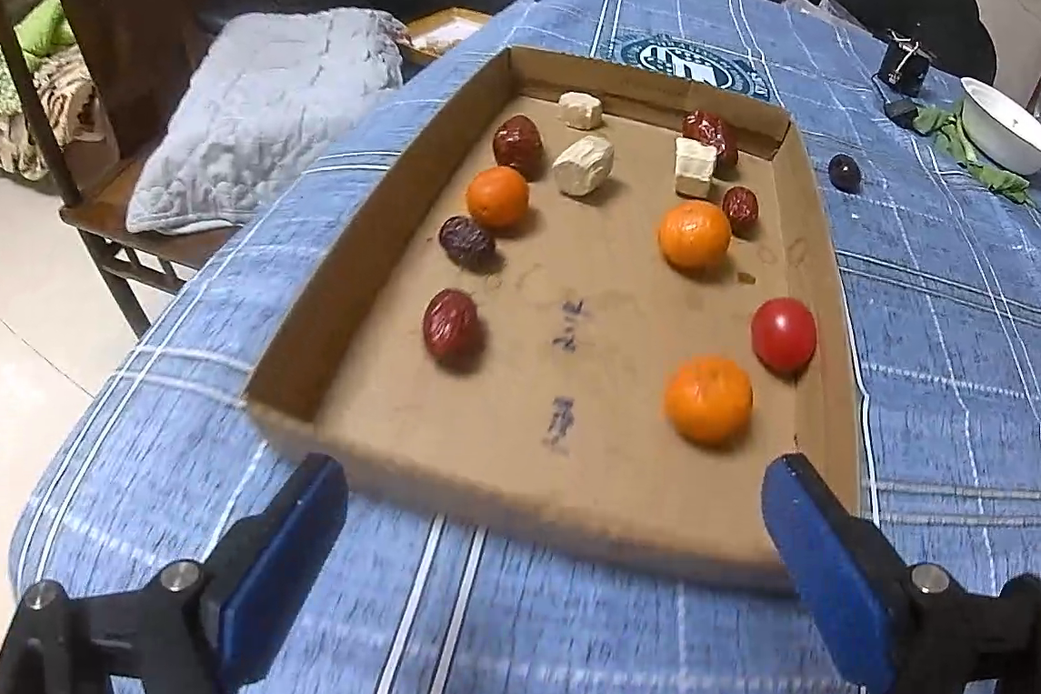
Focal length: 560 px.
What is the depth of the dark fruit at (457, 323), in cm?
21.2
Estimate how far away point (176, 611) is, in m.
0.055
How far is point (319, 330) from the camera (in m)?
0.195
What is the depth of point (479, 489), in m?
0.146
